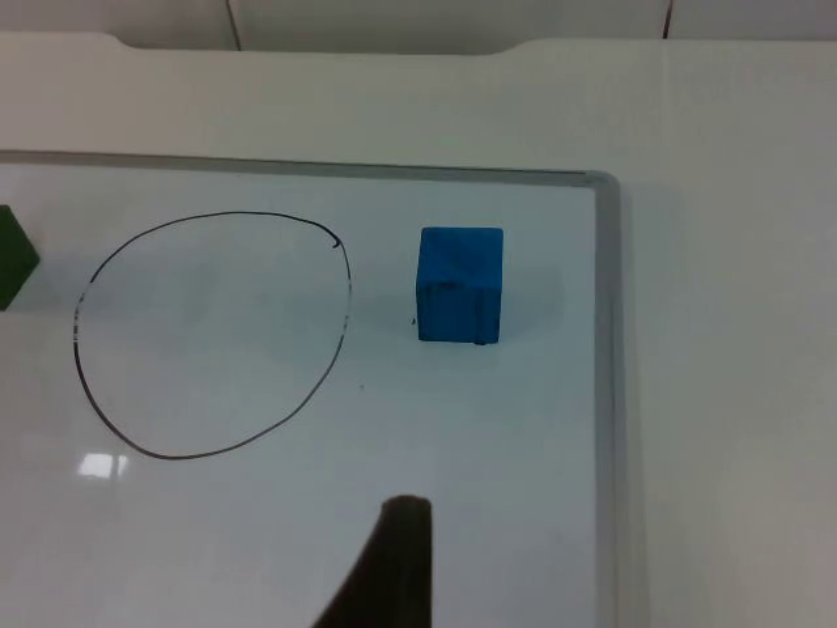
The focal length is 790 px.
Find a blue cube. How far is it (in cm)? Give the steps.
Pixel: (458, 287)
Edge pixels: (458, 341), (460, 227)
Apparent size = √((460 - 458)² + (341 - 227)²) = 114 px
True size ≈ 6.7 cm
Depth = focal length · true size / apparent size = 790 · 6.7 / 114 = 46.4 cm
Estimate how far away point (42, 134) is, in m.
0.653
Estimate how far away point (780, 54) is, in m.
0.654
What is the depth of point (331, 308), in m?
0.500
